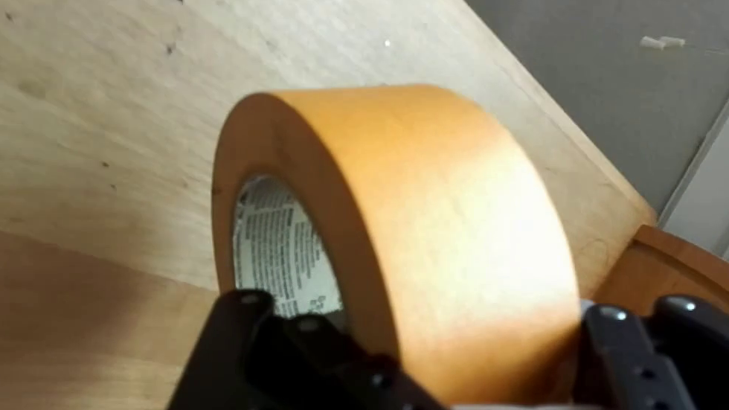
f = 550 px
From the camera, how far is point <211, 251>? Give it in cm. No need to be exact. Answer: about 26 centimeters
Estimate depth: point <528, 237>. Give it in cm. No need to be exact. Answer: about 12 centimeters
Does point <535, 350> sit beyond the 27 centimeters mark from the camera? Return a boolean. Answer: false
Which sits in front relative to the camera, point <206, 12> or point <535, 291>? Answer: point <535, 291>
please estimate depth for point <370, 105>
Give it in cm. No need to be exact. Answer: about 14 centimeters
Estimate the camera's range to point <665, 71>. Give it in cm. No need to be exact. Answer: about 62 centimeters
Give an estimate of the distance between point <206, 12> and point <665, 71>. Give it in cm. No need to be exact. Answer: about 57 centimeters
